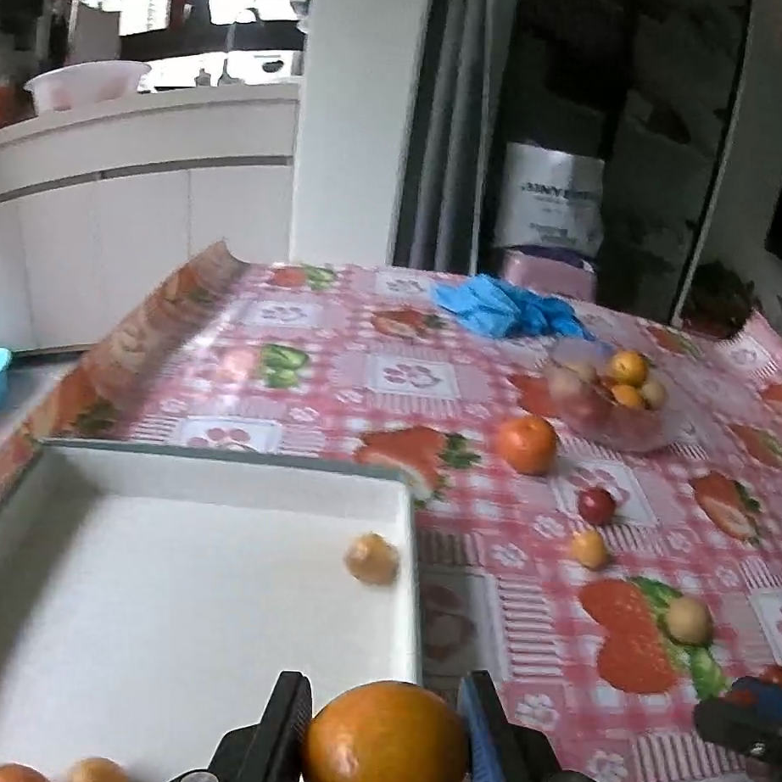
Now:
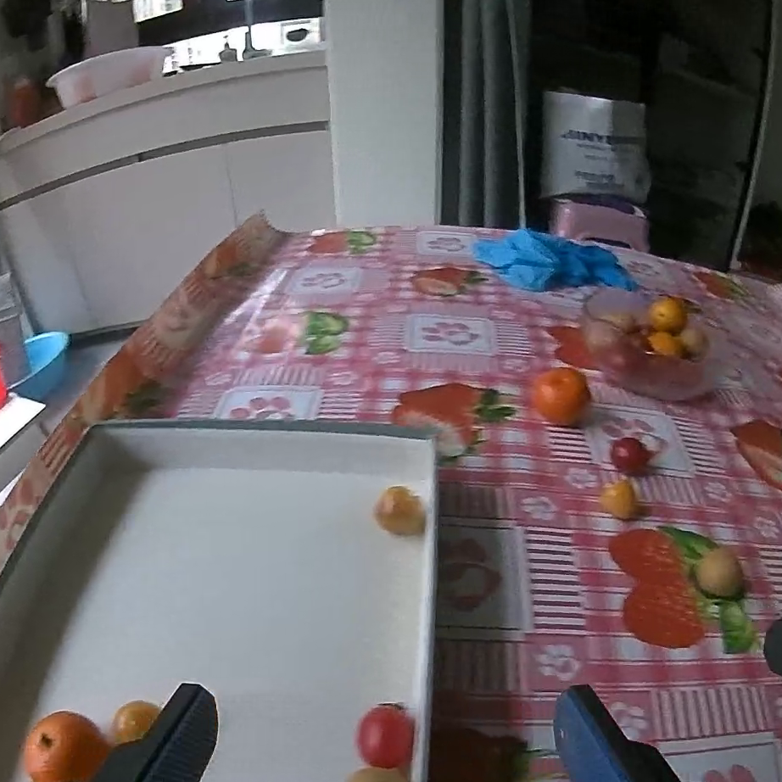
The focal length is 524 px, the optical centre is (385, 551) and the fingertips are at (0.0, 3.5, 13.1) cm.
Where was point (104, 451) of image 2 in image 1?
[55, 472]
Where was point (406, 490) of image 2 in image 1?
[378, 534]
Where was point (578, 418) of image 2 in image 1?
[546, 467]
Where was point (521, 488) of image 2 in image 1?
[490, 535]
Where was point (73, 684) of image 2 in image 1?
[16, 726]
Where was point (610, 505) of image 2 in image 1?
[579, 554]
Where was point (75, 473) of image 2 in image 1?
[23, 493]
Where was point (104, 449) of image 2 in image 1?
[55, 470]
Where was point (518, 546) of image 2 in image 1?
[491, 594]
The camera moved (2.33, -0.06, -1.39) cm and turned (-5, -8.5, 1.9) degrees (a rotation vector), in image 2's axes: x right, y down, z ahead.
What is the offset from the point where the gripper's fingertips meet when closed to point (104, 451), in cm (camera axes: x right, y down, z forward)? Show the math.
Match in image 1: (55, 472)
Lens distortion: too large to triangulate
Depth by eye ~ 29.5 cm
Right of the camera ~ -17.8 cm
Down from the camera ~ -6.4 cm
From the fingertips = (right, down, depth) - fingertips = (-17.8, -6.4, 29.5) - (0.0, 3.5, 13.1) = (-17.8, -9.9, 16.4) cm
Would the fingertips close on that exact spot? no
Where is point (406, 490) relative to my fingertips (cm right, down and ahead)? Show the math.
Match in image 1: (378, 534)
Lens distortion: small
Without the rotation = (378, 534) rotated by (5, 8.5, -1.9) degrees = (455, 486)
Parallax in x = 455 - 406 = 49 px
Pixels from centre = 455 - 385 = 70 px
Depth = (focal length * move right - pixels from centre * move ahead) / parallax = (524 * 2.33 - 70 * (-1.39)) / 49 = (1220.92 - (-97.3)) / 49 = 1318.22 / 49 = 26.9 cm
Right of the camera = (x - centre x) * depth / focal length = (406 - 385) * 26.9 / 524 = 1.1 cm
Down from the camera = (y - centre y) * depth / focal length = (490 - 551) * 26.9 / 524 = -3.1 cm
From the fingertips = (right, down, depth) - fingertips = (1.1, -3.1, 26.9) - (0.0, 3.5, 13.1) = (1.1, -6.6, 13.8) cm
Would the fingertips close on that exact spot? no
